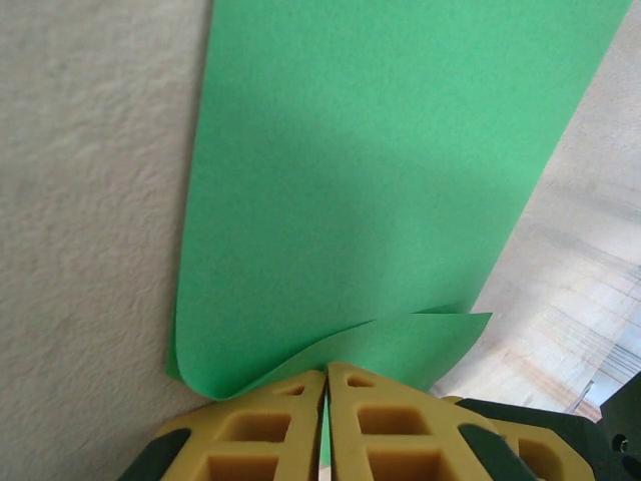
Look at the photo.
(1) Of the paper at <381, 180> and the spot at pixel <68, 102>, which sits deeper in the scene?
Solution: the paper at <381, 180>
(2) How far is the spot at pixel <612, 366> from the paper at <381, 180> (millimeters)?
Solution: 678 mm
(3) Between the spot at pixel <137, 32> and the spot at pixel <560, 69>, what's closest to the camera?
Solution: the spot at pixel <137, 32>
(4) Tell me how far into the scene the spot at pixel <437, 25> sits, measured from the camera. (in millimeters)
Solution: 67 mm
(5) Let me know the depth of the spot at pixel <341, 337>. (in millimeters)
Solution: 94 mm
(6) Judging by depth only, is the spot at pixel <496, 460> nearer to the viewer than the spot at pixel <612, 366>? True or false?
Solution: true
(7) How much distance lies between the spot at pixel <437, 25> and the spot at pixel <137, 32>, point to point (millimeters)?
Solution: 50 mm
